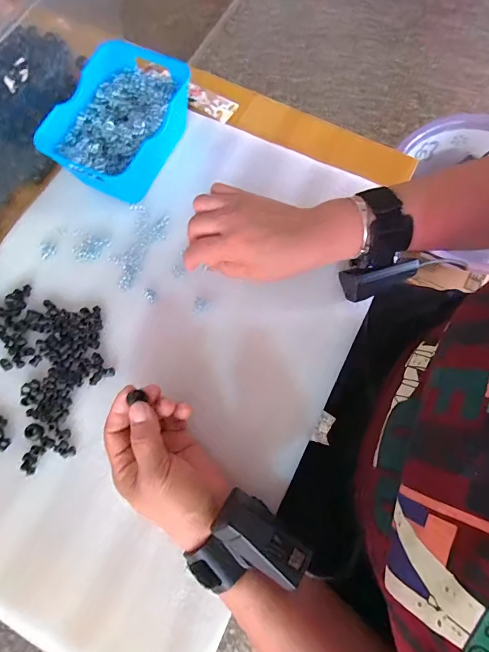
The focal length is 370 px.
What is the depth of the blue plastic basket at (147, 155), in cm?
39.3
